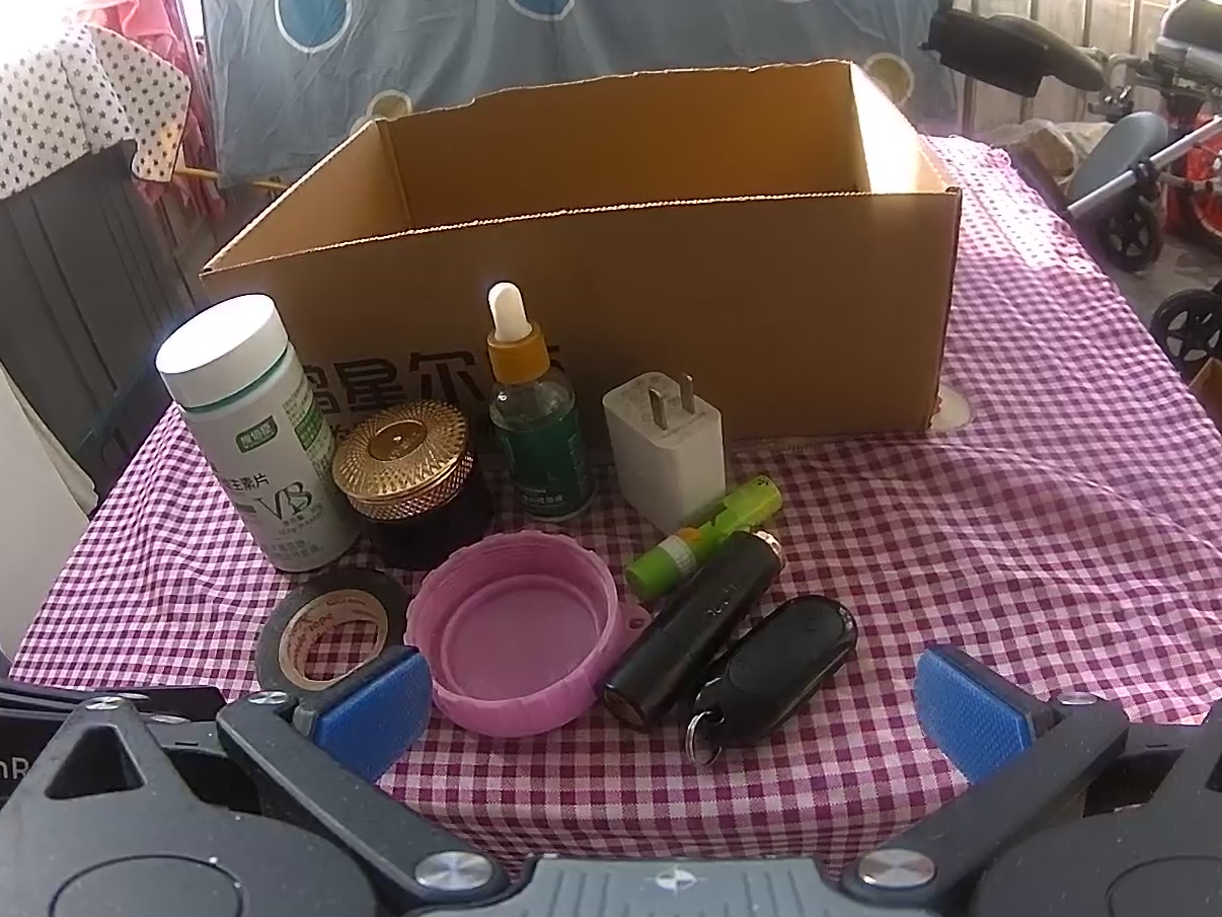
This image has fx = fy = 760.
1. what is distance of the green battery to the camera
I need it in centimetres.
25.2 centimeters
2. Does the smooth black cylinder have a width larger than 0.9 centimeters?
yep
3. So how far is the glossy black key fob at (784, 668) from the desk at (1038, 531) in centimetres?
11.4 centimeters
4. Work out how far the pink ridged plastic lid is from the camera's viewpoint. I need it in centimetres.
24.0 centimeters
